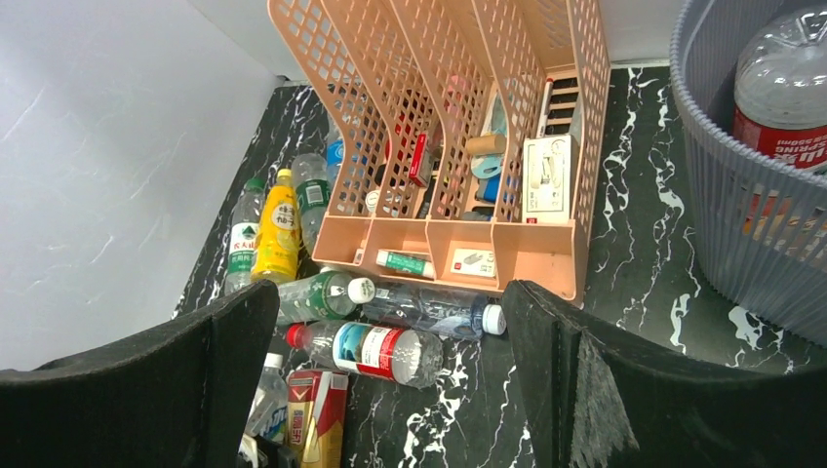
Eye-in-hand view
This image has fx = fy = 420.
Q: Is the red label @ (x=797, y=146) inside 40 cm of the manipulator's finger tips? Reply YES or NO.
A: YES
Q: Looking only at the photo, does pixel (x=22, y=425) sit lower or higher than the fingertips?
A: lower
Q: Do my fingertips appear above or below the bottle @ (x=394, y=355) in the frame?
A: above
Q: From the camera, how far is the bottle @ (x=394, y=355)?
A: 48.0 cm
